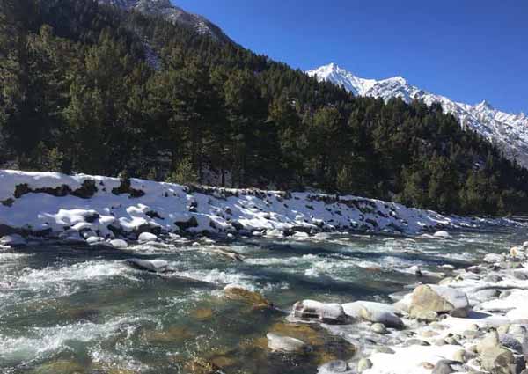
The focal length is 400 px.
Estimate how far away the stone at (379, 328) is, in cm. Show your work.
Edges: (370, 326), (387, 330)
Real span ≈ 37.7 cm
Span in the image = √((387 - 370)² + (330 - 326)²) = 17 px
Depth = focal length × real span / span in the image = 400 × 37.7 / 17 = 887.1 cm
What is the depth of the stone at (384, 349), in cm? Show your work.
Edges: (375, 349), (394, 351)
Real span ≈ 36.1 cm
Span in the image = √((394 - 375)² + (351 - 349)²) = 19 px
Depth = focal length × real span / span in the image = 400 × 36.1 / 19 = 760.0 cm
